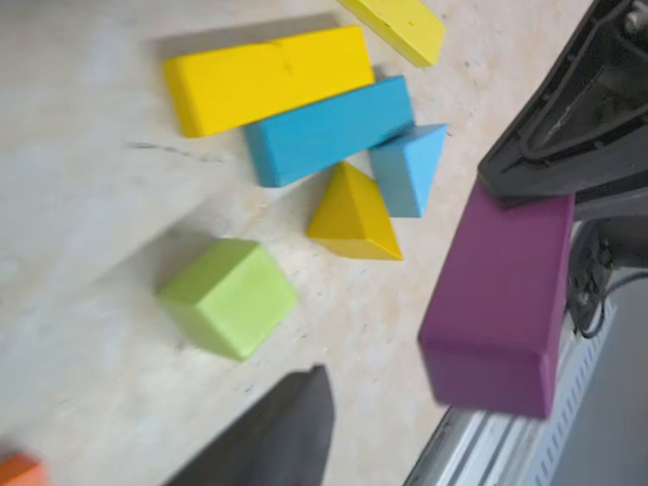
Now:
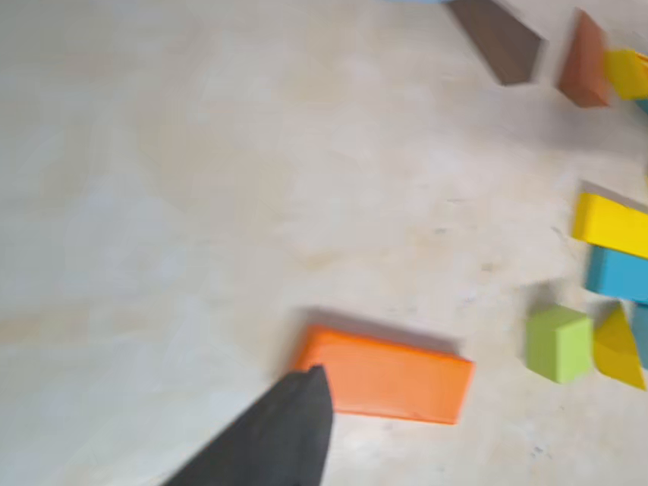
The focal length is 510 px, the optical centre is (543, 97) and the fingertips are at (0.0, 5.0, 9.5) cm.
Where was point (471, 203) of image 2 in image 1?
out of view
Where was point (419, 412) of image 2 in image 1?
out of view
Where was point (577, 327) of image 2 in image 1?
[242, 271]
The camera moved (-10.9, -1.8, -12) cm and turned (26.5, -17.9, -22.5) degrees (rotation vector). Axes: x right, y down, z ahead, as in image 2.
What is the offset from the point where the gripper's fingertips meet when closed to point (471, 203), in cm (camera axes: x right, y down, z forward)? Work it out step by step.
Match in image 1: out of view, so can't triangulate
Depth by eye: about 28.7 cm
Right of the camera: about -4.0 cm
Down from the camera: about 5.6 cm
Offset = (right, down, depth) - fingertips = (-4.0, 5.6, 28.7) - (0.0, 5.0, 9.5) = (-4.0, 0.6, 19.2) cm
Between the fingers? no
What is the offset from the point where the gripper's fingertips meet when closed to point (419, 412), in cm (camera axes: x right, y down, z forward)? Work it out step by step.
Match in image 1: out of view, so can't triangulate
Depth by eye: about 24.4 cm
Right of the camera: about -6.0 cm
Down from the camera: about 14.1 cm
Offset = (right, down, depth) - fingertips = (-6.0, 14.1, 24.4) - (0.0, 5.0, 9.5) = (-6.0, 9.1, 14.9) cm
Between the fingers? no
